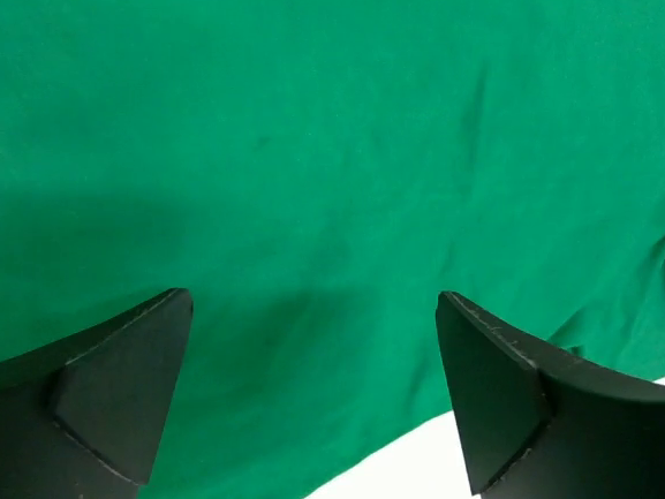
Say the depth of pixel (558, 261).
I'd say 26.5 centimeters.
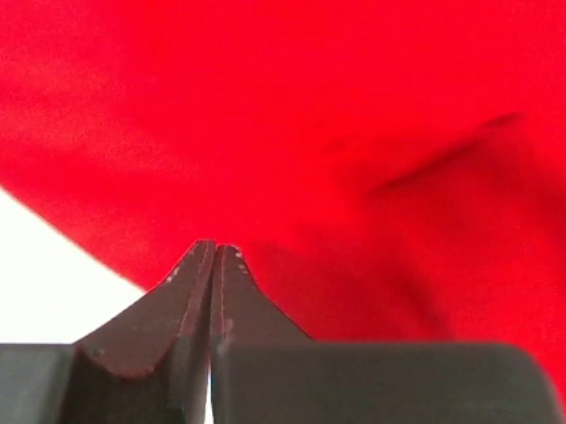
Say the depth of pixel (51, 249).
I'd say 21.6 centimeters.
